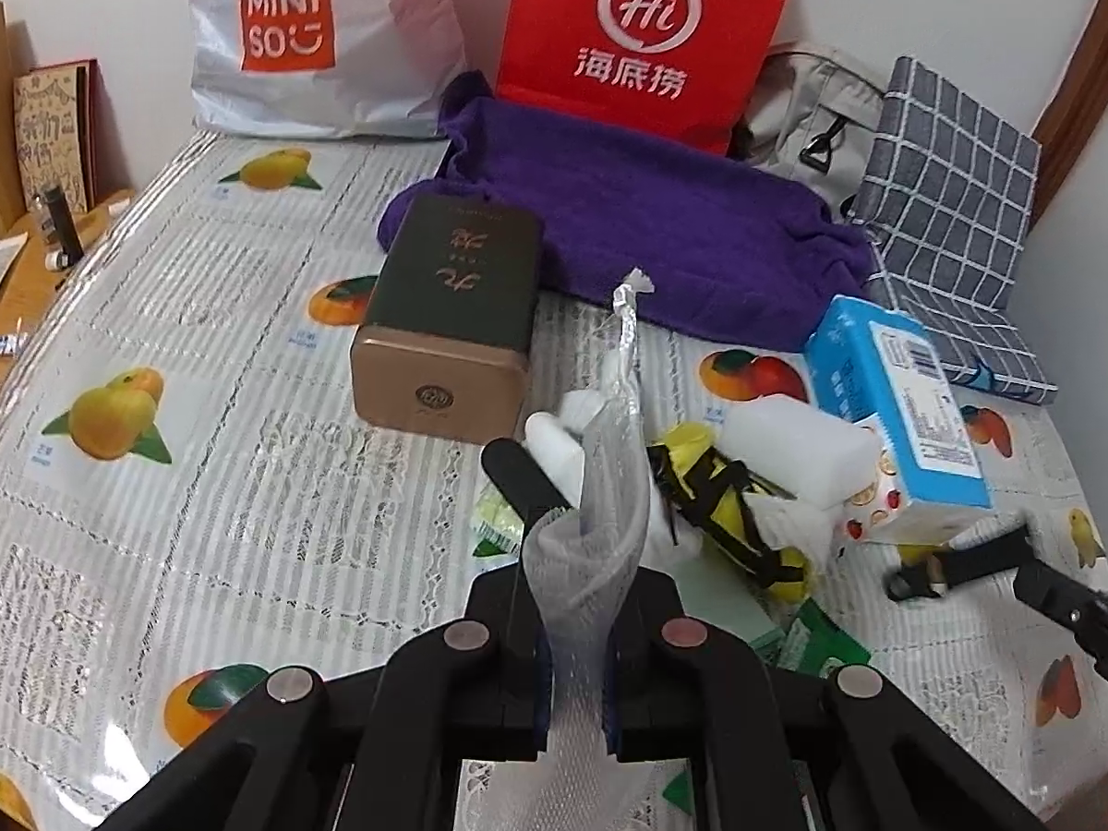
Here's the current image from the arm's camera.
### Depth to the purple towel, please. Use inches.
17.7 inches

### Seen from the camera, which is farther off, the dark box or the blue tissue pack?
the blue tissue pack

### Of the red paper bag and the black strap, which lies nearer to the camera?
the black strap

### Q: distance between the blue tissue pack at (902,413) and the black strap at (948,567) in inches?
3.9 inches

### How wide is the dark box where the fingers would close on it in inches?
3.0 inches

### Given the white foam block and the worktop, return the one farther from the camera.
the white foam block

